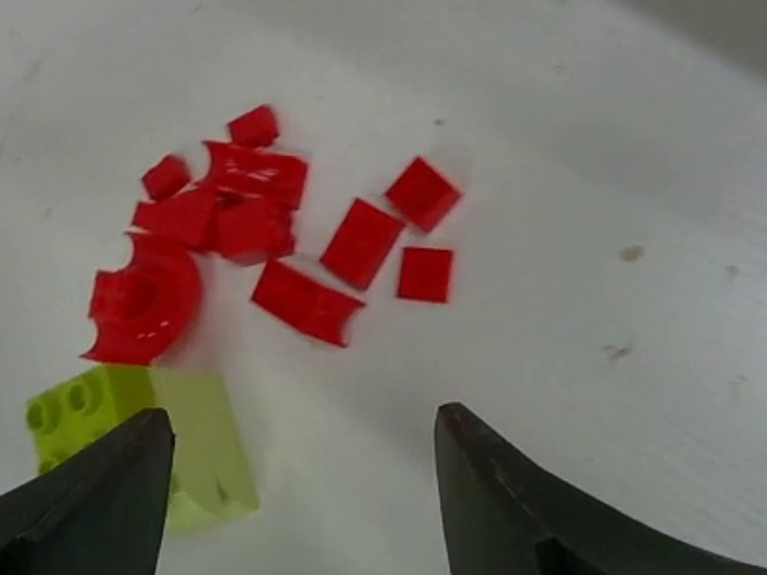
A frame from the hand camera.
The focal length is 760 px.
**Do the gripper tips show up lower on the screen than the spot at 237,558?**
no

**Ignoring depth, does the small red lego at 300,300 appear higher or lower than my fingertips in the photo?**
higher

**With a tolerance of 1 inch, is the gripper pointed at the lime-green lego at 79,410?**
no

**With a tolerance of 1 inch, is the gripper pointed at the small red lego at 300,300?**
no

